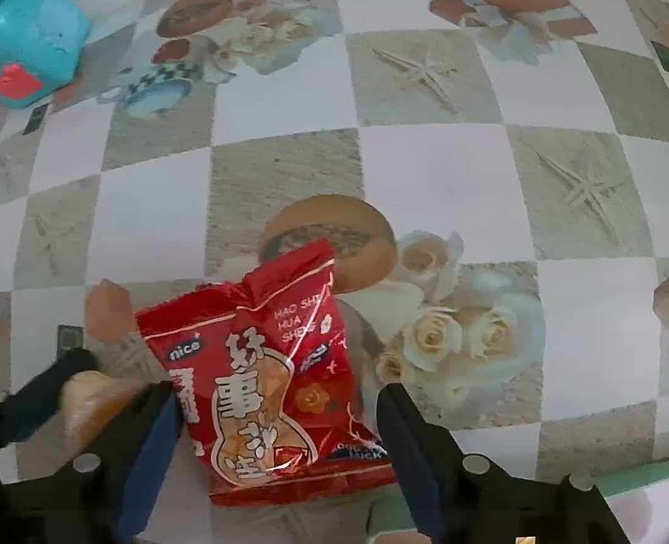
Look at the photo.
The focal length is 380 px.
Q1. Depth reading at point column 278, row 139? No need to be exact. Don't use digits.
A1. sixteen centimetres

Q2. Does the camera see point column 122, row 124 from a shorter distance than point column 320, row 396?
A2. no

Q3. Between point column 278, row 139 and point column 268, row 374, what's the distance? No need to be exact. Don't use digits.
A3. ten centimetres

